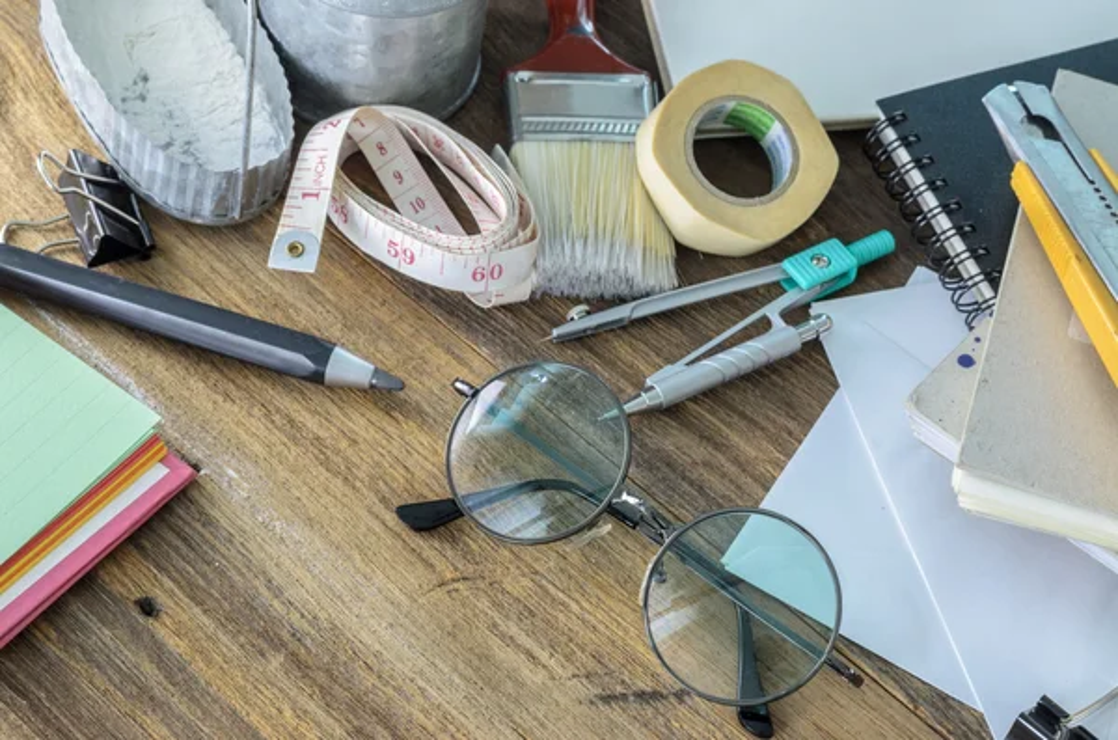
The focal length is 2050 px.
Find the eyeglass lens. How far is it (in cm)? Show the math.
Location: (742, 606)
Endpoints: (649, 582), (833, 630)
Size in pixels = √((833 − 649)² + (630 − 582)²) = 190 px
Real size ≈ 5.1 cm
Distance = focal length × real size ÷ size in pixels = 2050 × 5.1 ÷ 190 = 55.0 cm
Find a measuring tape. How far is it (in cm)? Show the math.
Location: (414, 204)
Endpoints: (295, 168), (535, 246)
Size in pixels = √((535 − 295)² + (246 − 168)²) = 252 px
Real size ≈ 7.2 cm
Distance = focal length × real size ÷ size in pixels = 2050 × 7.2 ÷ 252 = 58.6 cm
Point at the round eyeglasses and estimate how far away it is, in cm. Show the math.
Location: (699, 571)
Endpoints: (457, 388), (859, 683)
Size in pixels = √((859 − 457)² + (683 − 388)²) = 499 px
Real size ≈ 13.5 cm
Distance = focal length × real size ÷ size in pixels = 2050 × 13.5 ÷ 499 = 55.5 cm
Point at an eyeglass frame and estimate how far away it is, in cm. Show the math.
Location: (651, 532)
Endpoints: (453, 420), (859, 677)
Size in pixels = √((859 − 453)² + (677 − 420)²) = 481 px
Real size ≈ 13.1 cm
Distance = focal length × real size ÷ size in pixels = 2050 × 13.1 ÷ 481 = 55.8 cm
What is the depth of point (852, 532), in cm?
57.5
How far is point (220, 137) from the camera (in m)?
0.59
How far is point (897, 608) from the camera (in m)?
0.56
